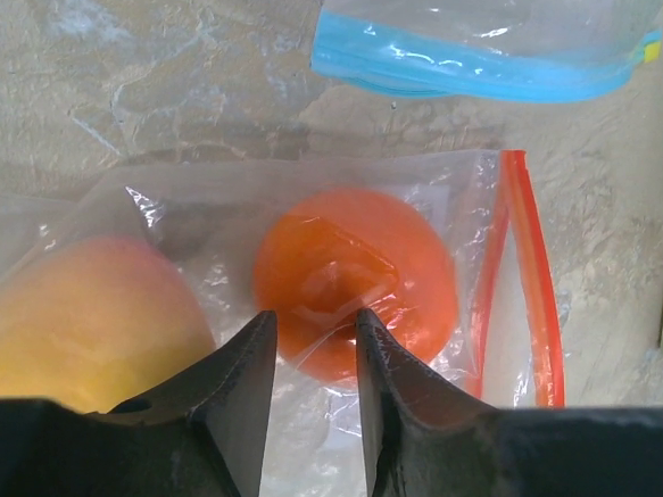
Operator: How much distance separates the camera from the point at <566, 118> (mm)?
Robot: 246 millimeters
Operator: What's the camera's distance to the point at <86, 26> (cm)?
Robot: 15.1 centimeters
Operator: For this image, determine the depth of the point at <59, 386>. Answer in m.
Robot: 0.123 meters
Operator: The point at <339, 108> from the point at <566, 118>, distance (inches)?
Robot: 5.6 inches
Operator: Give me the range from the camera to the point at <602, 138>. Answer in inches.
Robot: 10.3 inches
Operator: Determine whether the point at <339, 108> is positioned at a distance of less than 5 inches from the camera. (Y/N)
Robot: N
